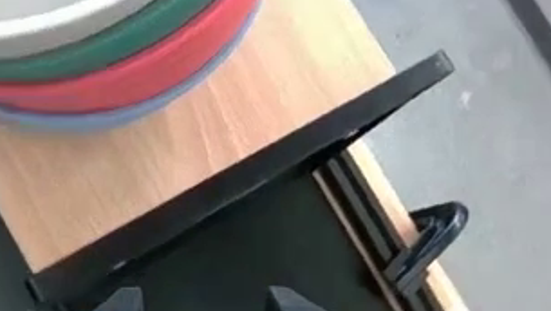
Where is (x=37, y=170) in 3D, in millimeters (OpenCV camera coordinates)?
(-103, 6, 243)

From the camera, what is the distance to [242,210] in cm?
42.1

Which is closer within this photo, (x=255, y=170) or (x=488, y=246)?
(x=255, y=170)

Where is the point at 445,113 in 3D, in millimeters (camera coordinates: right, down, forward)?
(391, -95, 1507)

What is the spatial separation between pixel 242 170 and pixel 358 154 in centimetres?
19.7

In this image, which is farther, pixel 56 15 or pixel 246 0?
pixel 246 0

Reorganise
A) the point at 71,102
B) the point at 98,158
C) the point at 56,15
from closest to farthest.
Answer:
the point at 56,15, the point at 71,102, the point at 98,158

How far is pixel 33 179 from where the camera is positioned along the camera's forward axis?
24.1 centimetres

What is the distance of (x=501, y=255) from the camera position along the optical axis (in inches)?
57.08

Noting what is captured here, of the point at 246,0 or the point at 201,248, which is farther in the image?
the point at 201,248

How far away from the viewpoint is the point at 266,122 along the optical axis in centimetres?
27.9

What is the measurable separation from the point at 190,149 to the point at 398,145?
1.220 metres

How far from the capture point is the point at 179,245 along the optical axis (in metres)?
0.399

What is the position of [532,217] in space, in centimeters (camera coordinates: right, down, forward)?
(59.1, 15.2, 150.3)

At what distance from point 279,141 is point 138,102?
0.265 feet

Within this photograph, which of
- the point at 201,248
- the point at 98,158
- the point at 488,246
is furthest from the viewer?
the point at 488,246

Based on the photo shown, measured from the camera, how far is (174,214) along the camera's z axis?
0.255 m

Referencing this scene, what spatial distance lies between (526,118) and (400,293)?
1276mm

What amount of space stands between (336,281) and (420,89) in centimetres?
18.0

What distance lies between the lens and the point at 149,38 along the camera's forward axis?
0.171m

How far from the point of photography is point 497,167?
1511mm

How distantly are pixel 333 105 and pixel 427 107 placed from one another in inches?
49.21

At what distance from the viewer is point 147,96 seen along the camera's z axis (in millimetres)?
210
